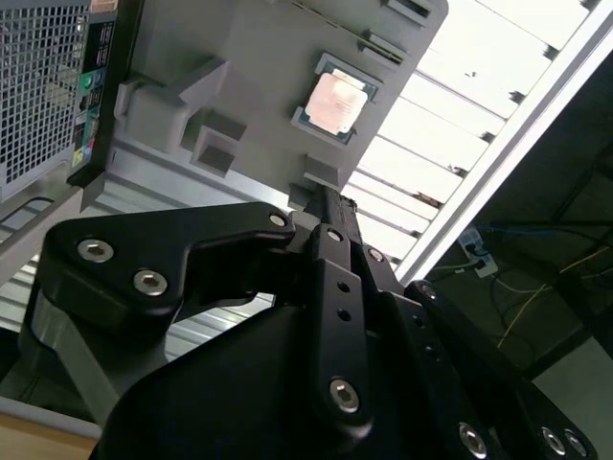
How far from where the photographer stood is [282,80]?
12.73 inches

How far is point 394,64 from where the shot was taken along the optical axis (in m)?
0.291

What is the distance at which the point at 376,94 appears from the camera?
1.031 feet

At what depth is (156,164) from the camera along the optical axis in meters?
0.375

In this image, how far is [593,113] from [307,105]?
117.1 centimetres

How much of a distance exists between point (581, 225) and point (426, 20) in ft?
4.215

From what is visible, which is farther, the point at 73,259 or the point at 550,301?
the point at 550,301

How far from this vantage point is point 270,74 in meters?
0.321

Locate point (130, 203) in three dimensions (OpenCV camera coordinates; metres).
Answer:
(-0.185, -0.026, 0.401)

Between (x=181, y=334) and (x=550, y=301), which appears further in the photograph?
(x=550, y=301)

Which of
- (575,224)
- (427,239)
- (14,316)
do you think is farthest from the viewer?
(575,224)

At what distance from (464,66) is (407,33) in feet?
0.196

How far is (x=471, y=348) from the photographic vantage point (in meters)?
0.098

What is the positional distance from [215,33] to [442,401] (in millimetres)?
319

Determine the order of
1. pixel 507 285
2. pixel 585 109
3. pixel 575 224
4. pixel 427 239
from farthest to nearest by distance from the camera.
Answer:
pixel 507 285 → pixel 575 224 → pixel 585 109 → pixel 427 239

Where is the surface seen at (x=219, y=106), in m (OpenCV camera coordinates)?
(-0.076, -0.108, 0.337)

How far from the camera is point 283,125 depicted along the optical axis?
34.3 centimetres

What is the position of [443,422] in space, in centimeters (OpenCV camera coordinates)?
(2.4, 3.4, 6.6)

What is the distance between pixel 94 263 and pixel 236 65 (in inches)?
11.37

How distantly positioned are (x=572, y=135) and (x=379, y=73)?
1.116 metres

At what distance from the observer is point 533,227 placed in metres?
1.264

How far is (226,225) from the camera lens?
9.9 centimetres

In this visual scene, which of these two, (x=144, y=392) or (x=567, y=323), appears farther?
(x=567, y=323)
